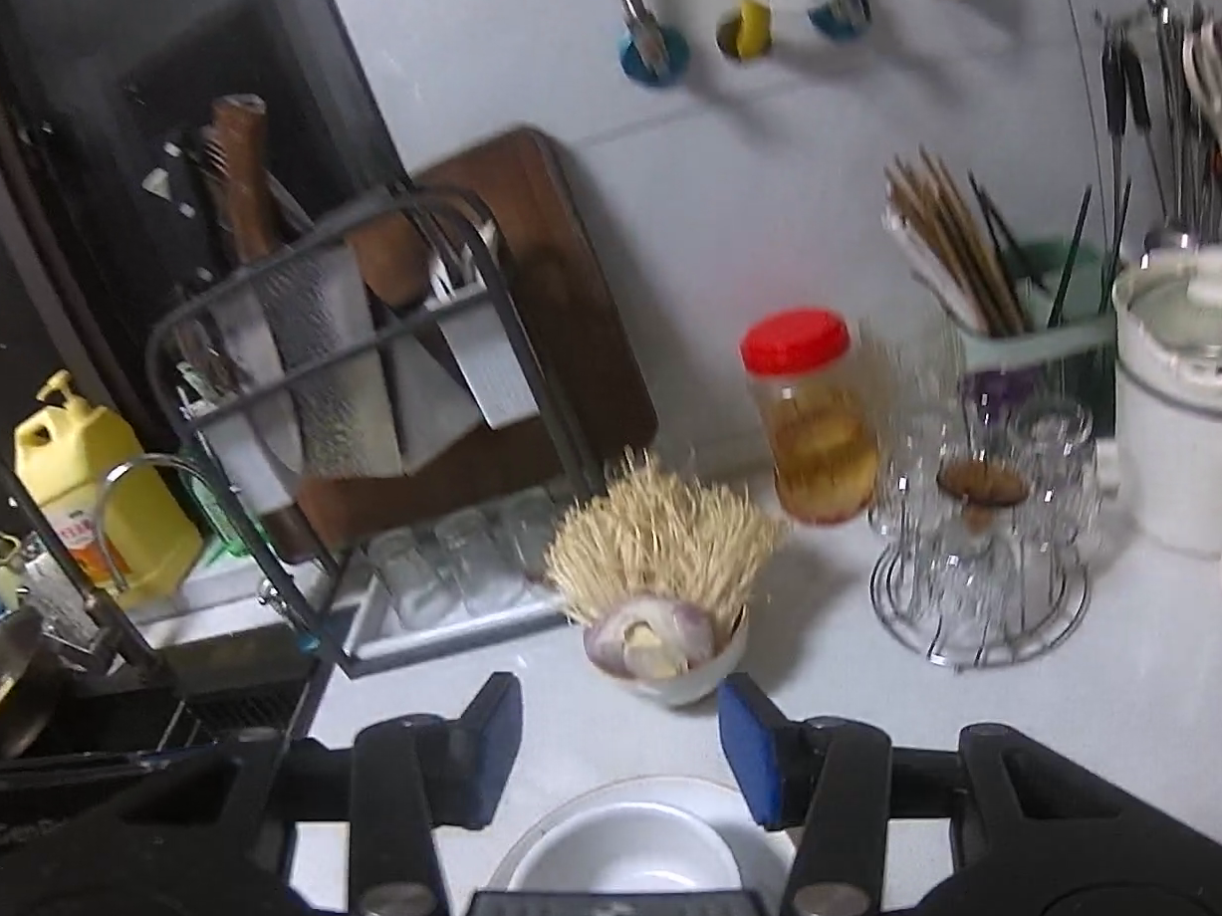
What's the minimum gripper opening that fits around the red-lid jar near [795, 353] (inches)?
3.3
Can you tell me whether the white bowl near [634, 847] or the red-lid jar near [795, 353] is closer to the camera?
white bowl
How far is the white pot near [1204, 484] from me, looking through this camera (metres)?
0.401
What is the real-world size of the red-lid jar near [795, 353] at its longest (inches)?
7.4
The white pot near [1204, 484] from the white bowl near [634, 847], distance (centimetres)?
45.4
